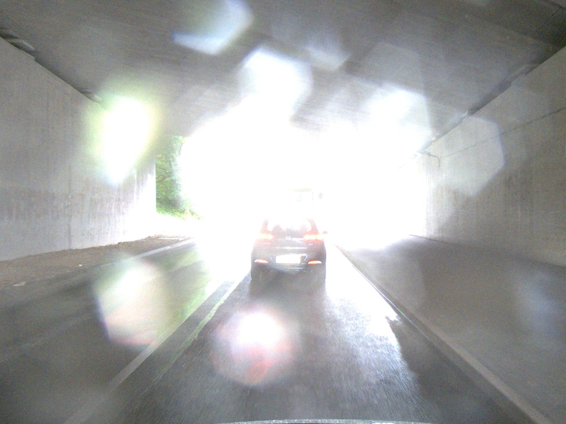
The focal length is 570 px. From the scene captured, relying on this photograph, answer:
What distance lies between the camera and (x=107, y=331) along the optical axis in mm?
7450

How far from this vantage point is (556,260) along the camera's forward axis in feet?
47.4

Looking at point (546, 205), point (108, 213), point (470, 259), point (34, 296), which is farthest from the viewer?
point (108, 213)

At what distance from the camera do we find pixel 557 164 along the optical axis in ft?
46.9

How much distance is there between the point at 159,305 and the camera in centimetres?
931

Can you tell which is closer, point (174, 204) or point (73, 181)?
point (73, 181)

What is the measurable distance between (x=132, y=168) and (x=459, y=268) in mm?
16528

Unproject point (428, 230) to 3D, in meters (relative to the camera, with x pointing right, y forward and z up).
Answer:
(7.41, 28.79, -0.90)

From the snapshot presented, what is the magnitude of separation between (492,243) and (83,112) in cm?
1468

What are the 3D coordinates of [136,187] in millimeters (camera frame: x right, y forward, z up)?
(-6684, 26241, 1056)

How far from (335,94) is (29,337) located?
15432mm

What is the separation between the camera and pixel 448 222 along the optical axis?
81.6 feet

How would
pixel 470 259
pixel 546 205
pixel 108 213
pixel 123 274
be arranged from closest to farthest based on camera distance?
pixel 123 274 → pixel 546 205 → pixel 470 259 → pixel 108 213

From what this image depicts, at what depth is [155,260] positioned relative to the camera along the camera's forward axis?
1733 cm

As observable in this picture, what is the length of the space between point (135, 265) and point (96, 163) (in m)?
6.61

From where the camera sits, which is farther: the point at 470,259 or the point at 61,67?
the point at 61,67

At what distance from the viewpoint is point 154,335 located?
7179 millimetres

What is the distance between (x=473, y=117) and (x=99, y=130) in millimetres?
13978

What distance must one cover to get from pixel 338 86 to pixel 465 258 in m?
7.06

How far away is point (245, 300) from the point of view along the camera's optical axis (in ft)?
32.5

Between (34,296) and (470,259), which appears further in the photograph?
(470,259)

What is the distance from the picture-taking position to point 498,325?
279 inches

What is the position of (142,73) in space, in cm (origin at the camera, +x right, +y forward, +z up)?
(-455, 1869, 428)
